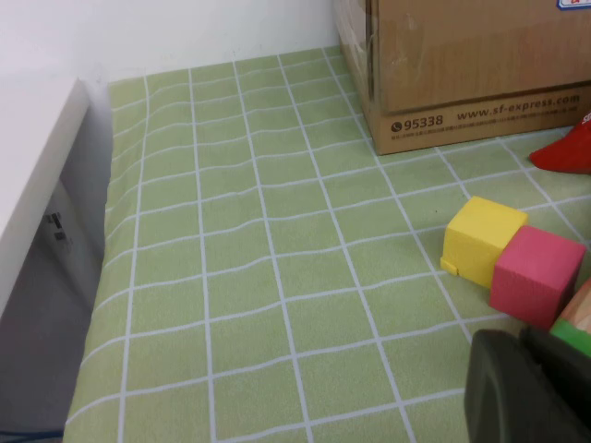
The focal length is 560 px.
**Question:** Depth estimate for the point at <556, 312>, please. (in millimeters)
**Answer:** 296mm

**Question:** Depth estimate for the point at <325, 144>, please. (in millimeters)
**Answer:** 468mm

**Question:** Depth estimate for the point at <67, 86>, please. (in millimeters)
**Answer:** 575mm

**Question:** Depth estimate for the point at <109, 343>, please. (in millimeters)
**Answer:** 335mm

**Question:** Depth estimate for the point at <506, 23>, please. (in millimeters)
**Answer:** 379mm

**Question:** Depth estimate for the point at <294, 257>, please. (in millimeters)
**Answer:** 371mm

